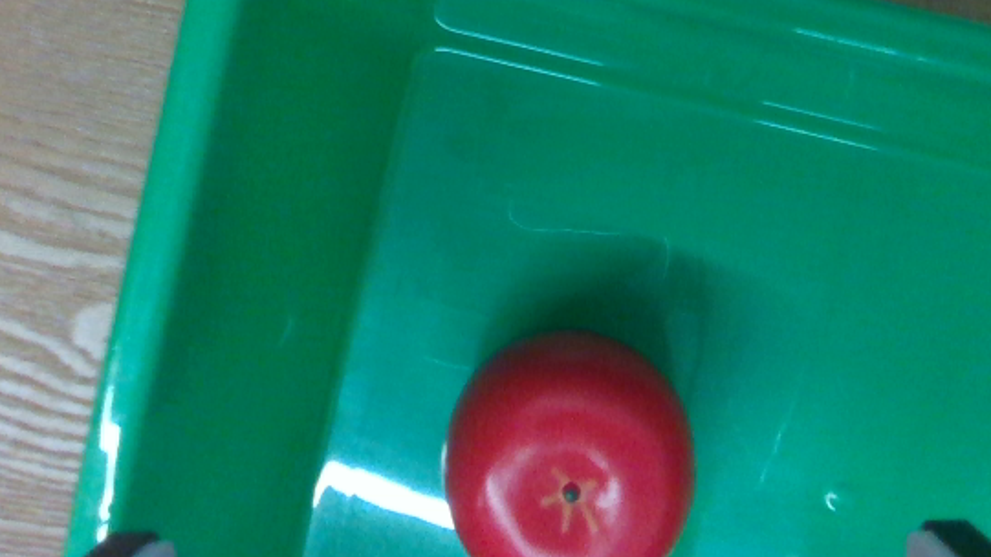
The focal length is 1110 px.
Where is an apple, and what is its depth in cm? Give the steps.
Pixel: (570, 457)
Opposite edges: (446, 454), (691, 454)
Span in pixels = 691 − 446 = 245 px
Actual span ≈ 7.0 cm
Distance from the camera = focal length × actual span ÷ span in pixels = 1110 × 7.0 ÷ 245 = 31.7 cm
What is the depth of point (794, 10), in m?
0.229
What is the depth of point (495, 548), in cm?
13.2
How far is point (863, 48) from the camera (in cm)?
22.9
